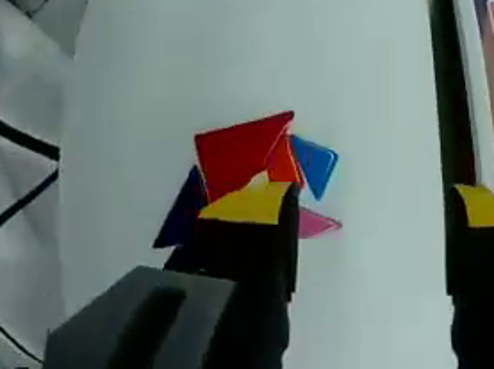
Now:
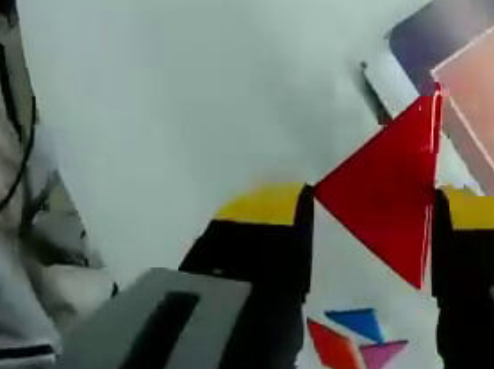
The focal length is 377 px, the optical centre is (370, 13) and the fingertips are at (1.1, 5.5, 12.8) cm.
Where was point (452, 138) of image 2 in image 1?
[483, 42]
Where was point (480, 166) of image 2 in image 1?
out of view
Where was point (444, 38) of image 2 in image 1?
out of view
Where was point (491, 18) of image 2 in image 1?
out of view
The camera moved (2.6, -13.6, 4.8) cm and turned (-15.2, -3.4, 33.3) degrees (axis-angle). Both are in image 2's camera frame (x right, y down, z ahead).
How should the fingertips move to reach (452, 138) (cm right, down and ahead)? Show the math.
Same point in image 1: (483, 42)
Lens distortion: small
With the camera's turn undone = (483, 42) rotated by (15.2, 3.4, -33.3) degrees = (479, -132)
Disparity in y = -132 − 138 = -270 px
Pixels from centre = -132 − 13 = -145 px
Depth = (focal length × move down − pixels from centre × move ahead) ÷ disparity = (377 × (-13.6) − (-145) × 4.8) ÷ (-270) = (-5127.2 − (-696)) ÷ (-270) = -4431.2 ÷ (-270) = 16.4 cm
Right of the camera ≈ 3.8 cm
Down from the camera ≈ 5.7 cm
From the fingertips = (right, down, depth) − fingertips = (3.8, 5.7, 16.4) − (1.1, 5.5, 12.8) = (2.7, 0.2, 3.6) cm
Would the fingertips close on that exact spot? no
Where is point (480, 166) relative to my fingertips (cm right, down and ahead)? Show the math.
Same point in image 1: out of view, so can't triangulate
Depth ≈ 15.5 cm
Right of the camera ≈ 5.0 cm
Down from the camera ≈ 6.9 cm
From the fingertips = (right, down, depth) − fingertips = (5.0, 6.9, 15.5) − (1.1, 5.5, 12.8) = (3.9, 1.4, 2.7) cm
Would the fingertips close on that exact spot? no
